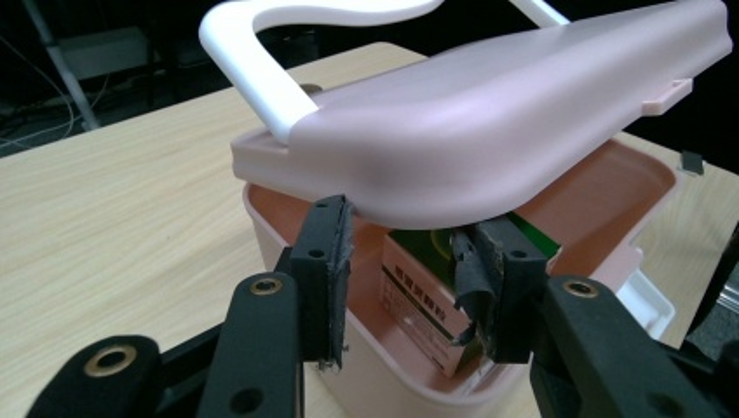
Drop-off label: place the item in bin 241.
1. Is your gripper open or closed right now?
Your gripper is open.
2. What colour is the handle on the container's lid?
White
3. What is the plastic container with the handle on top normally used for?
Storing and carrying things
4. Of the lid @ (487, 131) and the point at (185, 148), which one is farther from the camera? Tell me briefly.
That would be the point at (185, 148).
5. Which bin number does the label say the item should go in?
Bin 241
